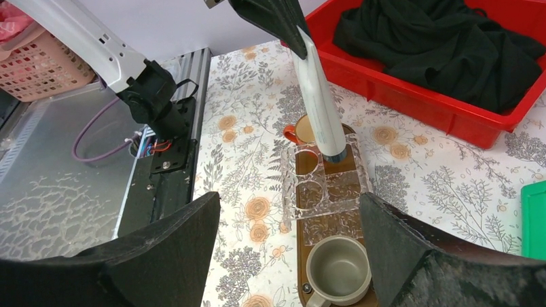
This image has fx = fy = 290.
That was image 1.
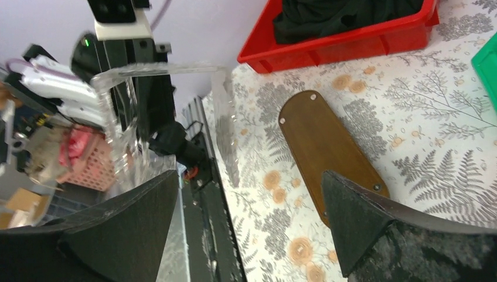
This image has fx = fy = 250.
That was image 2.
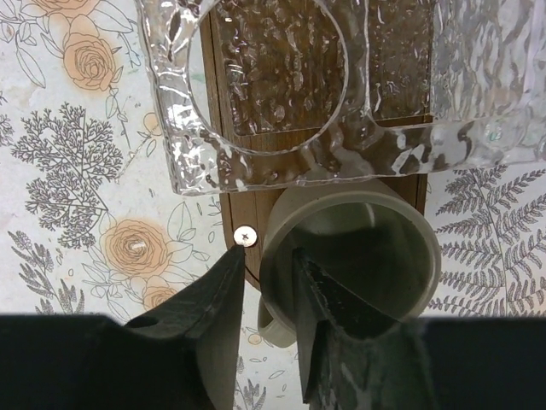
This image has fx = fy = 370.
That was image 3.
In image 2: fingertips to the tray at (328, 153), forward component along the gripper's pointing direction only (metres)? About 0.170 m
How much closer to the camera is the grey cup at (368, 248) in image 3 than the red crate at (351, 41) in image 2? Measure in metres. 0.285 m
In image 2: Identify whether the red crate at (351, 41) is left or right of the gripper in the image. Right
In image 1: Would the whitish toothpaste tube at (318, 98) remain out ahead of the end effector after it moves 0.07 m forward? Yes
